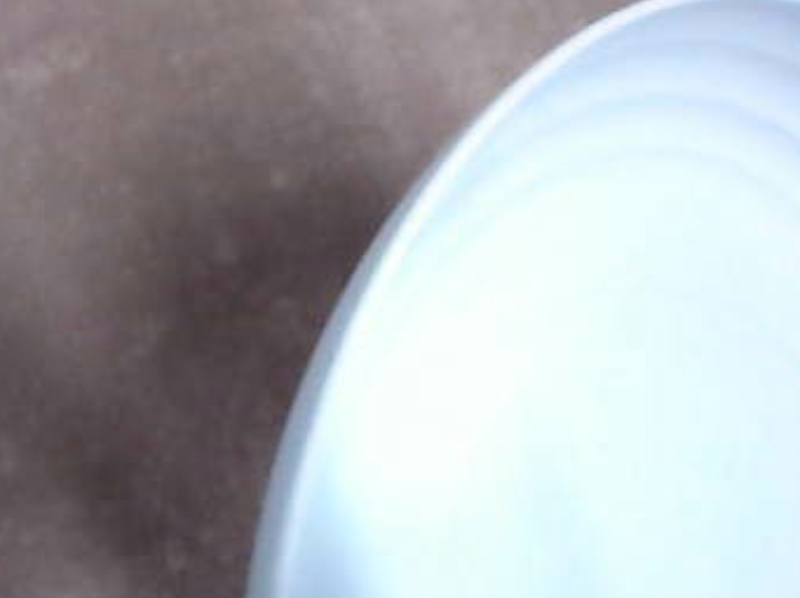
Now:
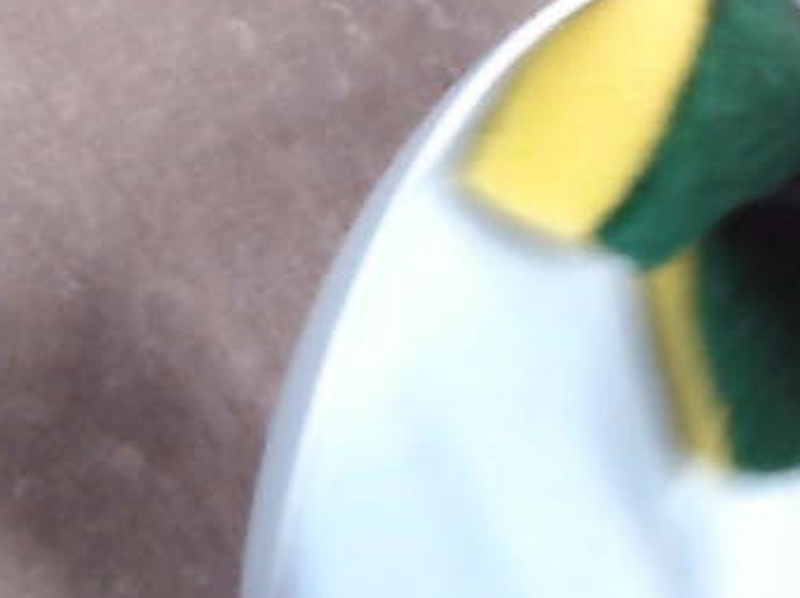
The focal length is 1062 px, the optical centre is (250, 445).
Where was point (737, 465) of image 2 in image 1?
out of view
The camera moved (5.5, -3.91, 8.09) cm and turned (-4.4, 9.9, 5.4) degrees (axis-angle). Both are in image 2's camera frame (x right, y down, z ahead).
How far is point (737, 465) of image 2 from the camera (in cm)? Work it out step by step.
Same point in image 1: out of view, so can't triangulate
Depth ≈ 19.4 cm
